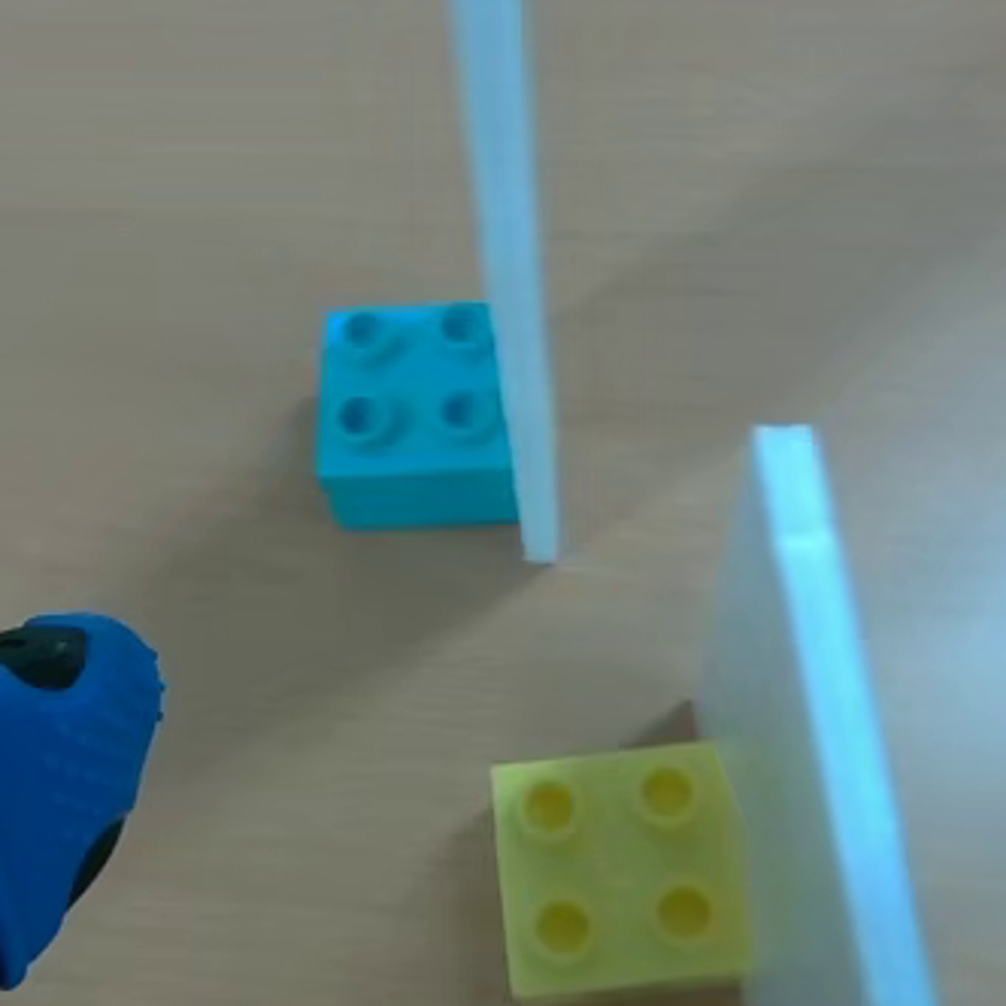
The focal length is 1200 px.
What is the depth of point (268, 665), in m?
0.194
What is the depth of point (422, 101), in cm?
23.3
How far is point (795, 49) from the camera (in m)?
0.234
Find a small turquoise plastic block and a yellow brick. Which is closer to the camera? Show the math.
Small turquoise plastic block: pixel (410, 456), depth: about 18.8 cm
Yellow brick: pixel (619, 846), depth: about 16.3 cm
Comparison: 16.3 < 18.8
Closer to the camera: yellow brick
